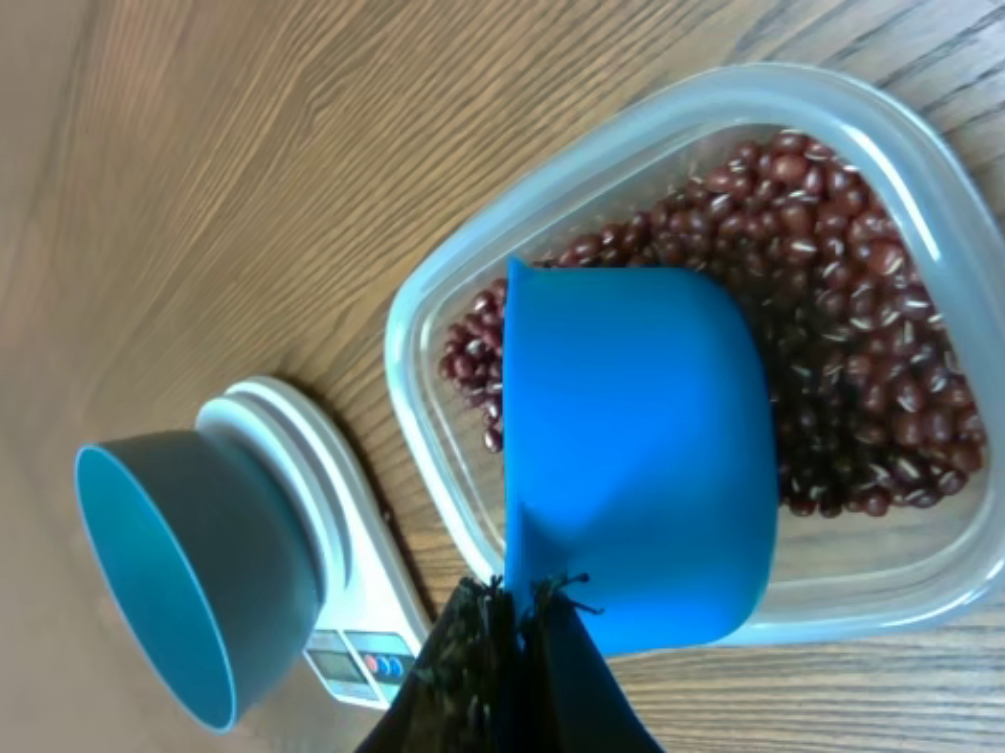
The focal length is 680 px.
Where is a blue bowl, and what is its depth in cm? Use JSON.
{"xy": [202, 546], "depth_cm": 30.5}
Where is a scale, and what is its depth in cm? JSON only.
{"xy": [369, 636], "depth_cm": 39.2}
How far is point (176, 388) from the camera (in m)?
0.52
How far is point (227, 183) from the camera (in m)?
0.38
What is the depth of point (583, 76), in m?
0.22
